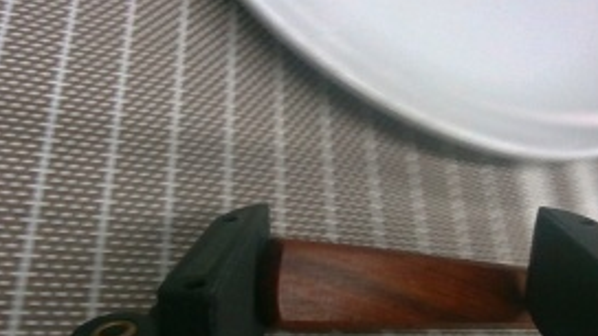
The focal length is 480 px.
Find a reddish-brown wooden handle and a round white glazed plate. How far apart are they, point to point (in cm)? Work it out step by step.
Reddish-brown wooden handle: pixel (344, 286), depth ≈ 8.5 cm
Round white glazed plate: pixel (517, 56), depth ≈ 16.9 cm
Difference across the image ≈ 9.3 cm
Depth difference = 16.9 - 8.5 = 8.4 cm
Total distance = √(difference across the image² + depth difference²) = √(9.3² + 8.4²) = 12.5 cm
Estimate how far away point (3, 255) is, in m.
0.091
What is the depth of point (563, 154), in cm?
13.5
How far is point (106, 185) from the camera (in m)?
0.103
